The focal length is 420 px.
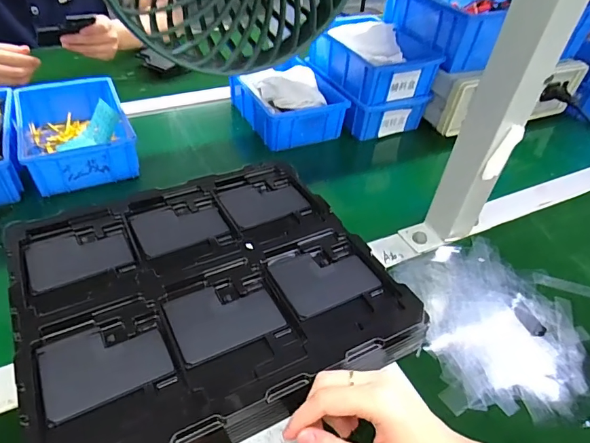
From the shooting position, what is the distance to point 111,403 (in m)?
0.297

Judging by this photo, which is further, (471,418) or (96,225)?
(96,225)

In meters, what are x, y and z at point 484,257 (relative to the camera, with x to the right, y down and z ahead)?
(0.226, 0.043, 0.505)

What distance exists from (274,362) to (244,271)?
0.102 meters

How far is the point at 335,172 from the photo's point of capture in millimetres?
730

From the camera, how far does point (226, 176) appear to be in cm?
50.5

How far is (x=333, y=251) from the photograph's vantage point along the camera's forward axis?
42.8 centimetres

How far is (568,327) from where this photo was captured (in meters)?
0.442

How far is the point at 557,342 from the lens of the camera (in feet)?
1.394

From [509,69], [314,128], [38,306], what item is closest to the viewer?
[38,306]

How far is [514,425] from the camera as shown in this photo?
0.357 metres

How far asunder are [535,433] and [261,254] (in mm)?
285

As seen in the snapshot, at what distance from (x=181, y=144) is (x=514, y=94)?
1.487 ft

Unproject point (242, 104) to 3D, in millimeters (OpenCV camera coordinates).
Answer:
(-88, -195, 699)

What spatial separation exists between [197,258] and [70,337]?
12.9 centimetres

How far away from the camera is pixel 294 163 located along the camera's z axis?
690mm

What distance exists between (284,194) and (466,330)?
247 mm

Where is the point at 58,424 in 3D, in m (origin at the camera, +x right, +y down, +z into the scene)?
(-0.165, 0.141, 0.280)

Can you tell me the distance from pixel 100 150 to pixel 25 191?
11.3 cm

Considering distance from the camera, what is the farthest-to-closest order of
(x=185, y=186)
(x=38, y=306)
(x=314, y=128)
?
(x=314, y=128), (x=185, y=186), (x=38, y=306)

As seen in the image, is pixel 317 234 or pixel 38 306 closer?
pixel 38 306

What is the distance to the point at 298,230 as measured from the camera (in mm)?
446

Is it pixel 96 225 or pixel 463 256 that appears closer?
pixel 96 225
